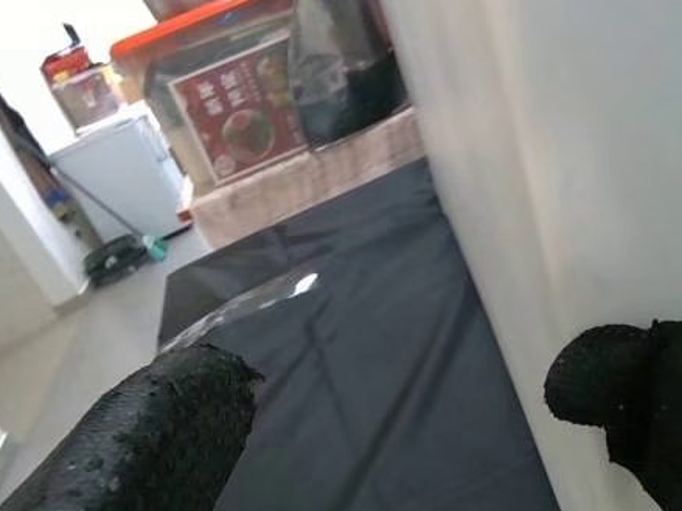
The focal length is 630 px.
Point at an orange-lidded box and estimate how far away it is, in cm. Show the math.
Location: (224, 89)
Edge pixels: (203, 5), (267, 165)
Size in the image = √((267 − 203)² + (165 − 5)²) = 172 px
Real size ≈ 26.4 cm
Depth = focal length × real size / size in the image = 630 × 26.4 / 172 = 96.7 cm
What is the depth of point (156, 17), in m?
1.064
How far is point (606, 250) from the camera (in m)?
0.091
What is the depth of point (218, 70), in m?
1.015
